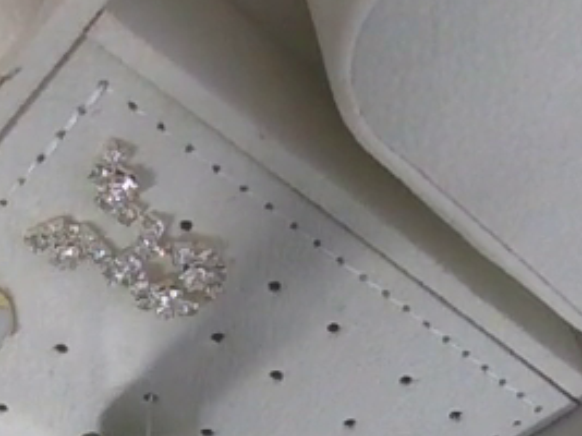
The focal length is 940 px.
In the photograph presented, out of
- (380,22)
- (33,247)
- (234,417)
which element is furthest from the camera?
(234,417)

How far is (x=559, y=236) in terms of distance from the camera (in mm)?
122

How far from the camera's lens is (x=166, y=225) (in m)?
0.125

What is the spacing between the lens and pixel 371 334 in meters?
0.140

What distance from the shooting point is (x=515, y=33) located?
0.105 m

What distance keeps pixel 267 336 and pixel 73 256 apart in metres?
0.032

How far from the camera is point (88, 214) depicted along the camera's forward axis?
0.403 feet

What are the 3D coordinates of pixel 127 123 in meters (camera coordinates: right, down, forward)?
(-0.020, -0.011, 0.116)

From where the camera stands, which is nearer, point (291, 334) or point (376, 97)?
point (376, 97)

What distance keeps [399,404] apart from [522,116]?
0.183 feet

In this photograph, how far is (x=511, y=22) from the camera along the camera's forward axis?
4.09 inches

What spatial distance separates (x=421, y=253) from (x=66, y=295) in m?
0.049

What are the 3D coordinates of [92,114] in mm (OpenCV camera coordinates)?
(-24, -12, 115)

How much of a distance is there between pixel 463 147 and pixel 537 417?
6.0cm

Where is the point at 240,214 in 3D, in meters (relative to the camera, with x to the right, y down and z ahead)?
(-0.007, 0.000, 0.125)

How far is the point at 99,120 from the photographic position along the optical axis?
0.378ft

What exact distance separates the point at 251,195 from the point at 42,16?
0.034 m

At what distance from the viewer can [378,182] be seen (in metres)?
0.128

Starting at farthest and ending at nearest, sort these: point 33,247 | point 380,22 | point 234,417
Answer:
point 234,417, point 33,247, point 380,22

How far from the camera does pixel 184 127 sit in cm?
11.7

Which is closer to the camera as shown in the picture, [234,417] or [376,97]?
[376,97]

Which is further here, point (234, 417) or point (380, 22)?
point (234, 417)

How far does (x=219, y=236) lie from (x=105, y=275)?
1.6cm
